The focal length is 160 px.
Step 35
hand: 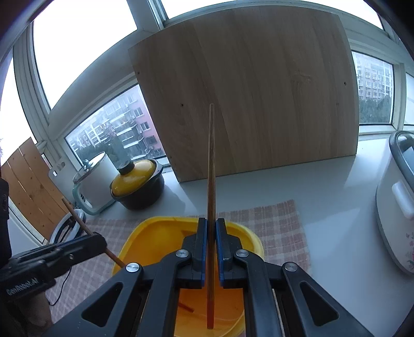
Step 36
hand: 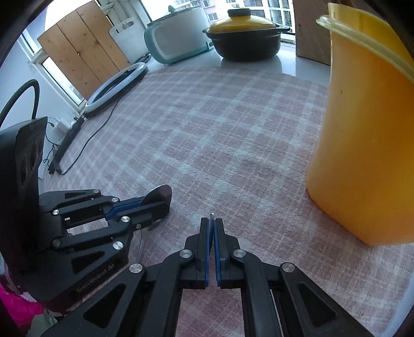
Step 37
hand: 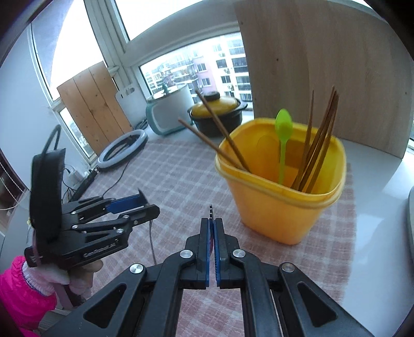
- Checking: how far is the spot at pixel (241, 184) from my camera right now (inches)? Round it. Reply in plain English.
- Maybe 6 in.
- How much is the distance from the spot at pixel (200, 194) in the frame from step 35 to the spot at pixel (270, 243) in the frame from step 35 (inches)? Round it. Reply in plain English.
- Somewhere around 8 in.
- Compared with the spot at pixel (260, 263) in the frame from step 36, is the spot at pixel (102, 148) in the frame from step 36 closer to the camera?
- nope
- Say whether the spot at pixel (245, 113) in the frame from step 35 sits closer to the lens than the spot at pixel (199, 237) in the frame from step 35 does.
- nope
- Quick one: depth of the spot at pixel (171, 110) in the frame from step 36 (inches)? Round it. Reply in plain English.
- About 9 in from the camera.
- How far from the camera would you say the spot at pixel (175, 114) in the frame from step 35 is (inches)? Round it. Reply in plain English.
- 13 in from the camera.
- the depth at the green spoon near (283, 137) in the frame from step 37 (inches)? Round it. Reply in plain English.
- Around 7 in.
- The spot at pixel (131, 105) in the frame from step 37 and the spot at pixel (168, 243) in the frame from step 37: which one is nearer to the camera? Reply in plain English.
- The spot at pixel (168, 243) in the frame from step 37 is closer to the camera.
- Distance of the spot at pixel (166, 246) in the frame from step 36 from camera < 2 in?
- nope
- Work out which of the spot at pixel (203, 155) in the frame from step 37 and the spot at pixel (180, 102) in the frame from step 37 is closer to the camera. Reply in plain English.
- The spot at pixel (203, 155) in the frame from step 37 sits closer.
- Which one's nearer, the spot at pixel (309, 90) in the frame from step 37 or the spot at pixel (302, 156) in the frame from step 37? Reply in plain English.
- The spot at pixel (302, 156) in the frame from step 37 is closest.
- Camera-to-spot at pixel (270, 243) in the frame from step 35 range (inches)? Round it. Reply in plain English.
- 9 in from the camera.
